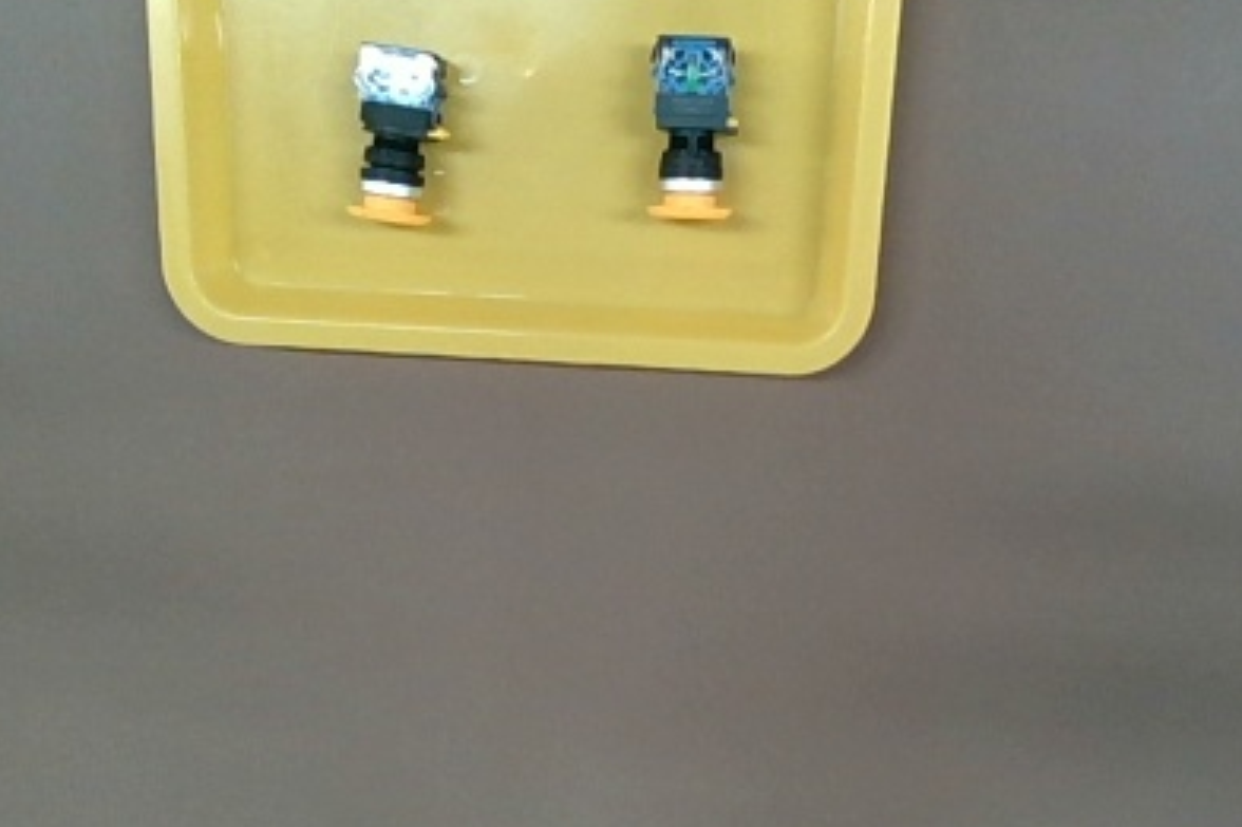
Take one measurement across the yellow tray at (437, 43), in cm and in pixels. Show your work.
Real size ≈ 33.6 cm
Edge pixels: (151, 30), (891, 66)
Size in the image = sqrt((891 - 151)^2 + (66 - 30)^2) = 741 px
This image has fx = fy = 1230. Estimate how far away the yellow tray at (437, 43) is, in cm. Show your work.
Depth = focal length * real size / size in the image = 1230 * 33.6 / 741 = 55.8 cm
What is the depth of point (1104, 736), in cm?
64.4
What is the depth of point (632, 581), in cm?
63.5
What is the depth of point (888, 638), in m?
0.64
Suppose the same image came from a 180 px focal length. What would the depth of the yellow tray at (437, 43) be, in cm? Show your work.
Depth = focal length * real size / size in the image = 180 * 33.6 / 741 = 8.2 cm
